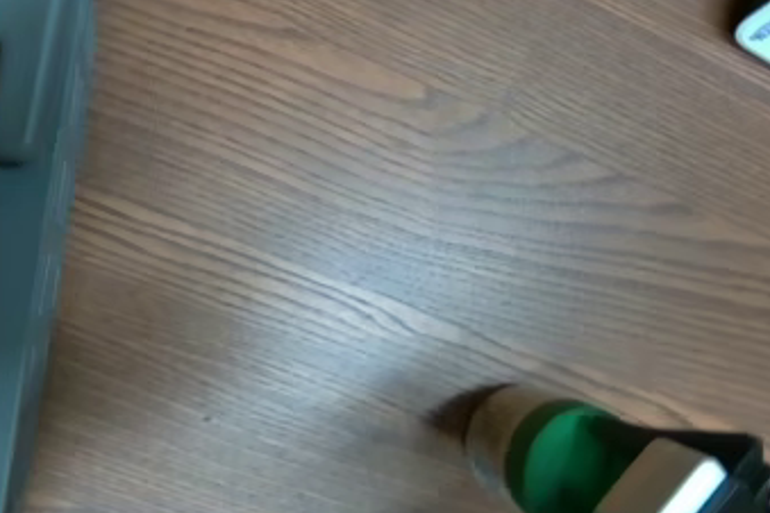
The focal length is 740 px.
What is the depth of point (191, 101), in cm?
39.8
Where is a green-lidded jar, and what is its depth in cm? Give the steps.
Location: (555, 450)
Endpoints: (521, 507), (574, 400)
Apparent size = sqrt((574 - 521)**2 + (507 - 400)**2) = 119 px
True size ~ 5.9 cm
Depth = focal length * true size / apparent size = 740 * 5.9 / 119 = 36.7 cm
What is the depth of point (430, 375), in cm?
43.4
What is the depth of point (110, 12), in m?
0.39
